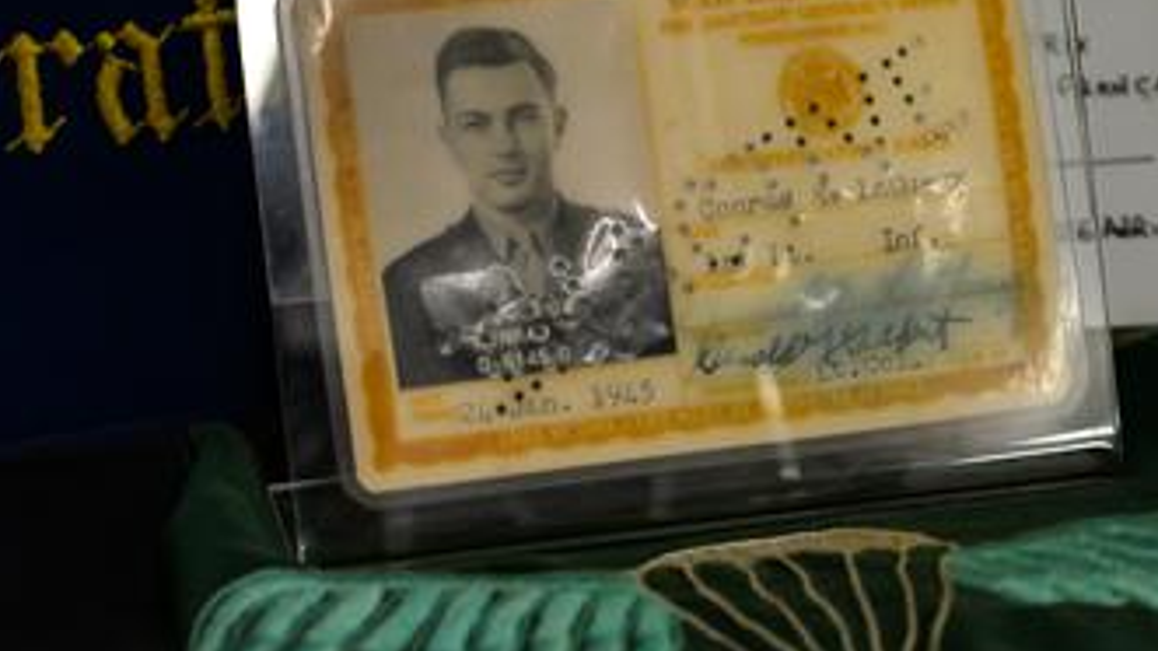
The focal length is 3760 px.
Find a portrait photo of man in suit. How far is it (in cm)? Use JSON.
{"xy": [519, 236], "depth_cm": 47.3}
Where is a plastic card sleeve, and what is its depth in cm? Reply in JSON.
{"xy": [673, 201], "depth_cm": 47.7}
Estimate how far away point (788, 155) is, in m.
0.48
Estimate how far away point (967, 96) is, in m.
0.48
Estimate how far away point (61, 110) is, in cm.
50.0
